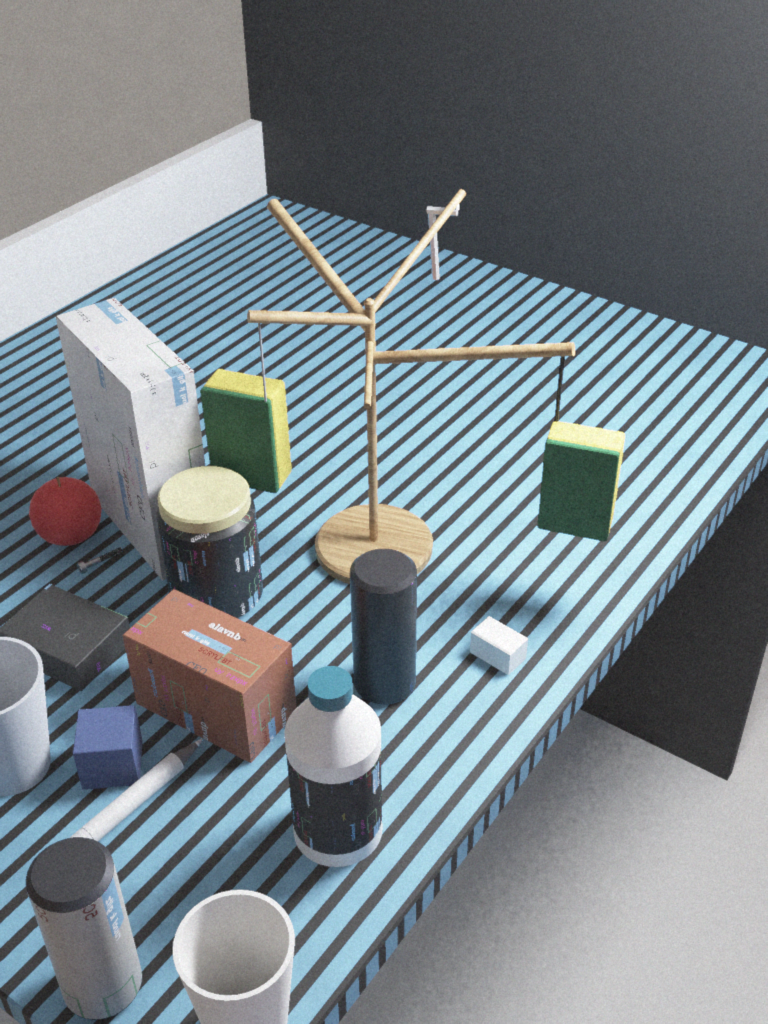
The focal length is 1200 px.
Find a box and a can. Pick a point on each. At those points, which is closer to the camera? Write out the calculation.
Box: pixel (211, 674), depth ~ 92.6 cm
Can: pixel (85, 926), depth ~ 72.8 cm
Depths: 72.8 < 92.6
Closer to the camera: can
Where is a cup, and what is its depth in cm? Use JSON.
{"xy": [236, 959], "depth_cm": 78.7}
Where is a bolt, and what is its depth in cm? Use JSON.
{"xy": [97, 560], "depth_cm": 114.3}
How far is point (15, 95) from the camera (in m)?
4.19
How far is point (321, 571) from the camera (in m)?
1.14
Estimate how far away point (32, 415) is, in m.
1.35
